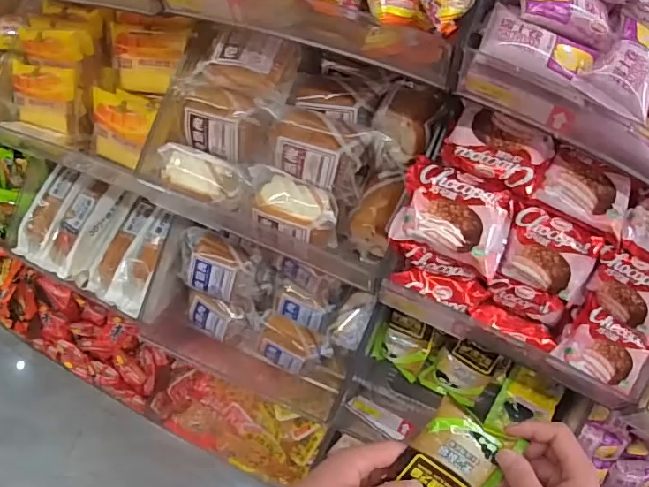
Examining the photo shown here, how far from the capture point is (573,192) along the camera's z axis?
462mm

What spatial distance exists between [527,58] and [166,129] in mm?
398

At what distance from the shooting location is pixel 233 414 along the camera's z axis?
0.850 m

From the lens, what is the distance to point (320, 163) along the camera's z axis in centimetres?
54.9

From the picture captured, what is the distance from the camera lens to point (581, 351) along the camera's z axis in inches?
19.66

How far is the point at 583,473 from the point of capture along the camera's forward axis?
1.232 ft

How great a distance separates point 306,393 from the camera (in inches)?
32.14

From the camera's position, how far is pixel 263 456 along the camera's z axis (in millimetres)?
818

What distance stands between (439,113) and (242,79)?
205 mm

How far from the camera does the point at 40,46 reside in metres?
0.632

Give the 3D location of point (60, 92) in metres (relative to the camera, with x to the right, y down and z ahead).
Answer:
(-0.346, -0.215, 0.650)

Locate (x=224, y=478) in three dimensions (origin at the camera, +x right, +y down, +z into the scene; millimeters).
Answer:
(-277, 650, 1394)

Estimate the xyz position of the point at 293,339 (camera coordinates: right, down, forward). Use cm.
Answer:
(-4.3, 13.5, 75.9)

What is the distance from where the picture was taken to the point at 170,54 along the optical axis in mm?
640
